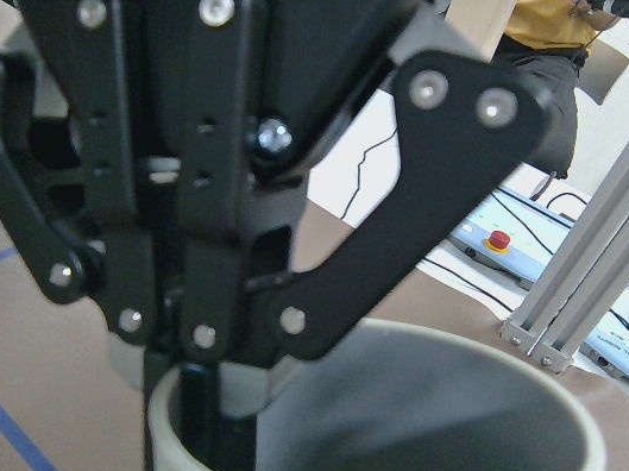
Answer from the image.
1. Find the distance between the point at (118, 37) and the camera. A rough figure will do.
approximately 10 cm
2. Find the distance between the point at (442, 100) and the camera. A rough figure will do.
approximately 9 cm
3. Find the distance between the point at (107, 113) and the camera. A rough figure will do.
approximately 10 cm
4. Find the distance between the point at (285, 270) and the camera. A rough figure will do.
approximately 12 cm
5. Find the distance between the point at (407, 284) and the camera. A rough figure will do.
approximately 58 cm
